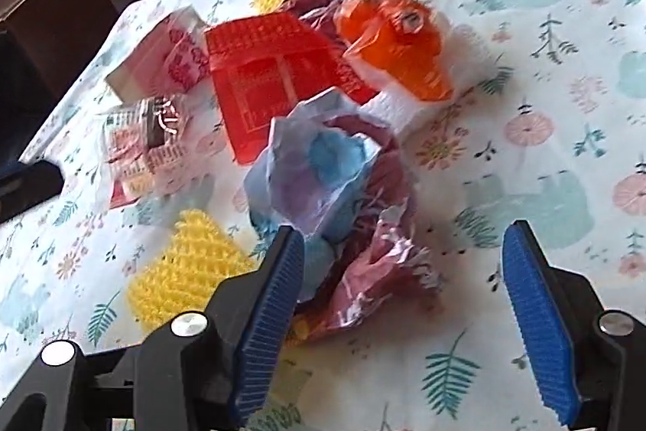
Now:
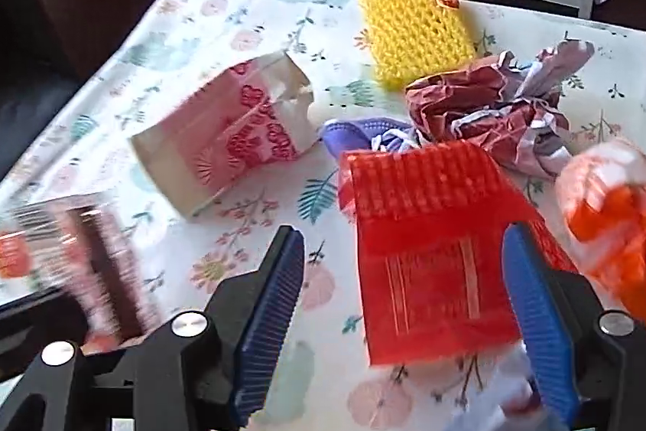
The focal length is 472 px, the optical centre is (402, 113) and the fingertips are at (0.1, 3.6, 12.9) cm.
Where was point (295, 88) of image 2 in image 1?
[200, 26]
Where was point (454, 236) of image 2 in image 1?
[270, 57]
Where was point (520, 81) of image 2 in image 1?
out of view
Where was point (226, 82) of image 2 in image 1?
[159, 29]
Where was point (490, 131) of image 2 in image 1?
[319, 18]
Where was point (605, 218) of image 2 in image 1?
[357, 22]
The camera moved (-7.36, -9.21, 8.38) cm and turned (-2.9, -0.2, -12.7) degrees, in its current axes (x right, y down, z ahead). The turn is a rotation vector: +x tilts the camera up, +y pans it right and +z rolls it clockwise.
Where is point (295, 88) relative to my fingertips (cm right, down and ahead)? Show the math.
Match in image 1: (200, 26)
Lens distortion: too large to triangulate
Estimated depth ~ 21.8 cm
Right of the camera ~ -5.1 cm
Down from the camera ~ -1.2 cm
Offset = (right, down, depth) - fingertips = (-5.1, -1.2, 21.8) - (0.1, 3.6, 12.9) = (-5.2, -4.8, 8.9) cm
Would the fingertips close on that exact spot? no
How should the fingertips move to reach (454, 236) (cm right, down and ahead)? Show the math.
Match in image 1: (270, 57)
Lens distortion: small
Corrected for the turn = (270, 57) rotated by (2.9, 0.2, 12.7) degrees = (289, 5)
Disparity in y = 5 - 236 = -231 px
Pixels from centre = 5 - 113 = -108 px
Depth = (focal length * move down - pixels from centre * move ahead) / disparity = (472 * (-9.21) - (-108) * 8.38) / (-231) = (-4347.12 - (-905.04)) / (-231) = -3442.08 / (-231) = 14.9 cm
Right of the camera = (x - centre x) * depth / focal length = (454 - 402) * 14.9 / 472 = 1.6 cm
Down from the camera = (y - centre y) * depth / focal length = (236 - 113) * 14.9 / 472 = 3.9 cm
Offset = (right, down, depth) - fingertips = (1.6, 3.9, 14.9) - (0.1, 3.6, 12.9) = (1.5, 0.3, 2.0) cm
Would the fingertips close on that exact spot? no
